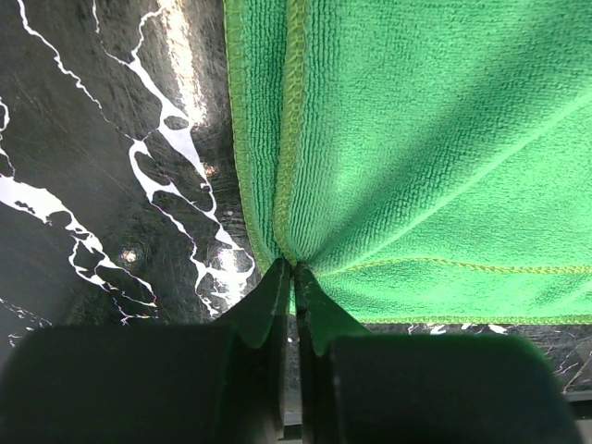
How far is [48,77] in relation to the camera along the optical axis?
103 mm

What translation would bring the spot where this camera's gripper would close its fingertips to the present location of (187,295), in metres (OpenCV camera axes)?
(-0.047, 0.012, 0.012)

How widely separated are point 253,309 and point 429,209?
0.070 metres

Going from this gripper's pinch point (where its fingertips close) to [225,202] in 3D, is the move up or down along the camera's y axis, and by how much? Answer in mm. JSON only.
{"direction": "up", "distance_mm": 28}

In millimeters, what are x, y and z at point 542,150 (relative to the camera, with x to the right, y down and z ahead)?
(81, -25, 118)

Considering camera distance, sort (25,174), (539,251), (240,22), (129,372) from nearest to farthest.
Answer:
(129,372), (240,22), (25,174), (539,251)

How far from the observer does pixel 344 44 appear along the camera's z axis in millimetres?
97

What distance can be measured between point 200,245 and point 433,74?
102 mm

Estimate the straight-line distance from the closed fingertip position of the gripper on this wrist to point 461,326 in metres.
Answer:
0.096

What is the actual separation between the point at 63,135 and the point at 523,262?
17.4 cm

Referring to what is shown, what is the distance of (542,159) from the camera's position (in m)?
0.119

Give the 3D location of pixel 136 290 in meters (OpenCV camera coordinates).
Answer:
(-0.071, 0.029, 0.158)

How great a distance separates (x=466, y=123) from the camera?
110mm

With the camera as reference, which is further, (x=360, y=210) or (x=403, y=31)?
(x=360, y=210)

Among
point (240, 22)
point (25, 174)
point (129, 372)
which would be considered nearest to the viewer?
point (129, 372)

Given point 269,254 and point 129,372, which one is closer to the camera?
point 129,372

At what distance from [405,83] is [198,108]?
63 millimetres

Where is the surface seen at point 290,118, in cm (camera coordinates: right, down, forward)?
(-0.2, -3.2, 10.9)

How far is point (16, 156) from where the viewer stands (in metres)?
0.117

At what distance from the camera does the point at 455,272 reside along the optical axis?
14.5cm

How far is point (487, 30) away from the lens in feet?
0.318

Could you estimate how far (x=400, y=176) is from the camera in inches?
4.72

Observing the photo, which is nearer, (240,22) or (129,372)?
(129,372)

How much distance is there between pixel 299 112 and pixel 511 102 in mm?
63

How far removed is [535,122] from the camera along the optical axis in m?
0.108

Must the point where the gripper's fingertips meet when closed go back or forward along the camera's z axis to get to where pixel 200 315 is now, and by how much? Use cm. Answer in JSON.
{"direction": "forward", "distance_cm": 2.1}

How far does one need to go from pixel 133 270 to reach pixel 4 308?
0.067 m
